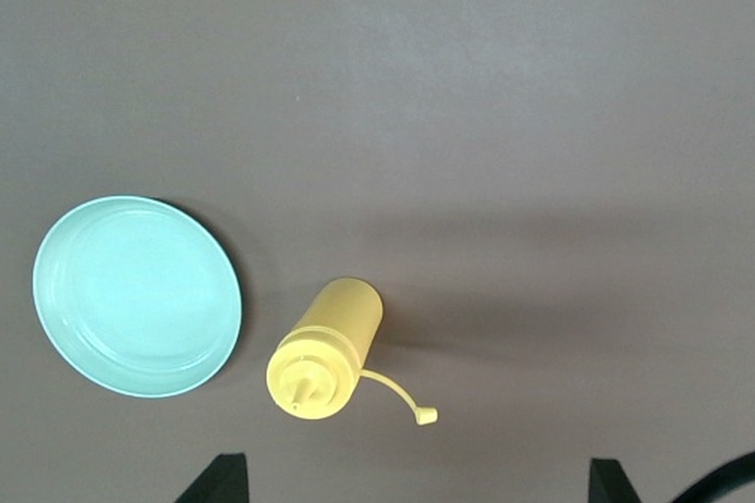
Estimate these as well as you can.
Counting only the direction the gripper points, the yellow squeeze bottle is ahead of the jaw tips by 232 millimetres.
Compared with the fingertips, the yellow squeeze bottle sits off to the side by 89 millimetres to the left.
